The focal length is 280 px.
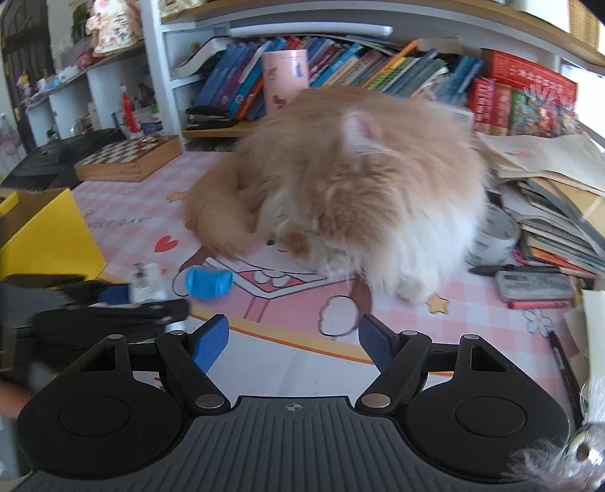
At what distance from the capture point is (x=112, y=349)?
73 millimetres

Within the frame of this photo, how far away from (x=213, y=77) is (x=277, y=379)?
62.9 cm

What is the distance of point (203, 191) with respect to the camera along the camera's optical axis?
1.204 ft

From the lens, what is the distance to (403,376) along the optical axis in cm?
6.5

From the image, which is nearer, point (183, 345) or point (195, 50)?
point (183, 345)

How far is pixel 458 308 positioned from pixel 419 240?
98mm

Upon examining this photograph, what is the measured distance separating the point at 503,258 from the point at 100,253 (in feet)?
1.581

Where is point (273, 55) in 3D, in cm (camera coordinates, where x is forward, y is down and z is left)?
(39.9, -33.6, 3.1)

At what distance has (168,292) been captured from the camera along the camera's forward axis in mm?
274

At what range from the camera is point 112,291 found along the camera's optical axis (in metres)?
0.204

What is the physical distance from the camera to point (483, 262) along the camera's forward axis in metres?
0.260

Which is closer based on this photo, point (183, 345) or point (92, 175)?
point (183, 345)

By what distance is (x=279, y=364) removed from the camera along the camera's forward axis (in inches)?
8.29

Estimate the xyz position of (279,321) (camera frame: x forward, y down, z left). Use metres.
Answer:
(0.242, 0.060, 0.011)

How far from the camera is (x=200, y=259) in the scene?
0.309 m

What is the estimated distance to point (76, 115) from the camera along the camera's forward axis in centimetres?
88.3

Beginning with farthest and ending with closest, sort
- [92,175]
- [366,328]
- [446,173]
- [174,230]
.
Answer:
[92,175], [174,230], [446,173], [366,328]

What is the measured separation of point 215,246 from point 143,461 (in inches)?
11.39

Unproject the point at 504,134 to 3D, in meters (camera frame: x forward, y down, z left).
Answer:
(0.420, -0.240, -0.435)

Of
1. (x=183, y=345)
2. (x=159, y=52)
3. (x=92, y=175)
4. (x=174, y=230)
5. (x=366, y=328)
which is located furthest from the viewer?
(x=92, y=175)

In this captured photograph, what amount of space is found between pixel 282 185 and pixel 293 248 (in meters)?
0.073

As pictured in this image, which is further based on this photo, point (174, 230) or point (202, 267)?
point (174, 230)

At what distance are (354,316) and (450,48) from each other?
0.530m
